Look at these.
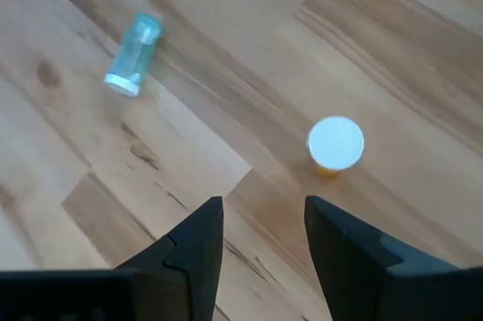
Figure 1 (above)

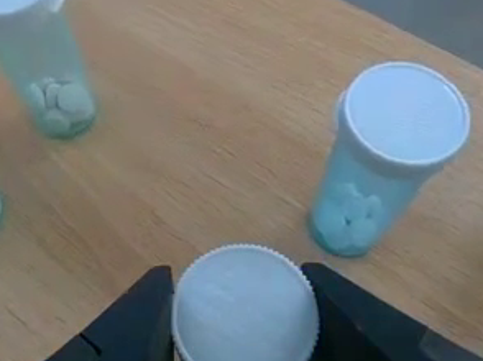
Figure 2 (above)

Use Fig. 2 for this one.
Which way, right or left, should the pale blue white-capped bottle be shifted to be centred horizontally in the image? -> left
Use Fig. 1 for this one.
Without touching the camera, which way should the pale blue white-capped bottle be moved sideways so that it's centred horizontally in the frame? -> right
